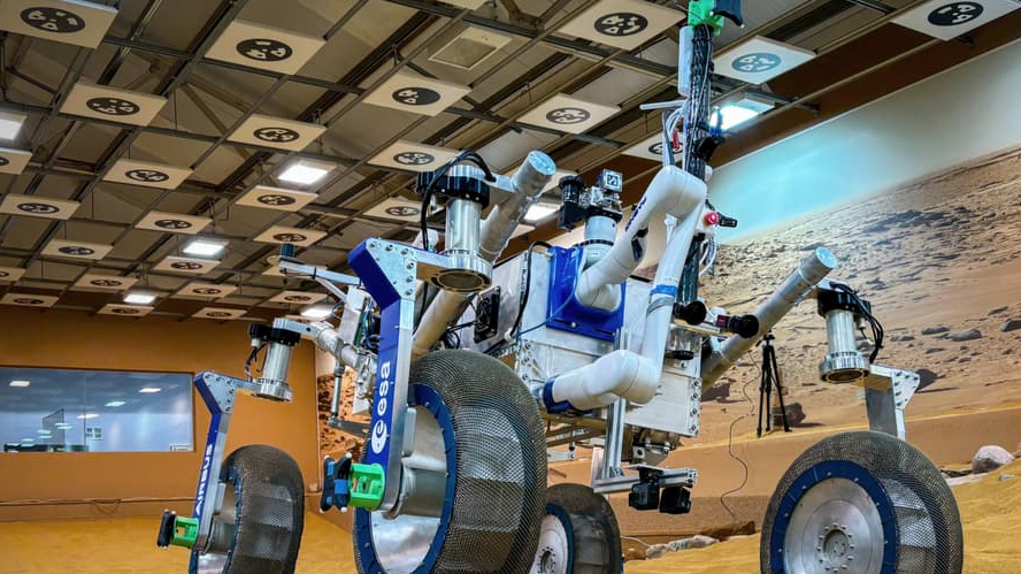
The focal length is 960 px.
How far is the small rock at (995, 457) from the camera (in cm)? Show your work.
Edges: (970, 464), (1015, 457)
True size ≈ 29.5 cm
Size in pixels = √((1015 − 970)² + (464 − 457)²) = 46 px
Depth = focal length × true size ÷ size in pixels = 960 × 29.5 ÷ 46 = 615.7 cm
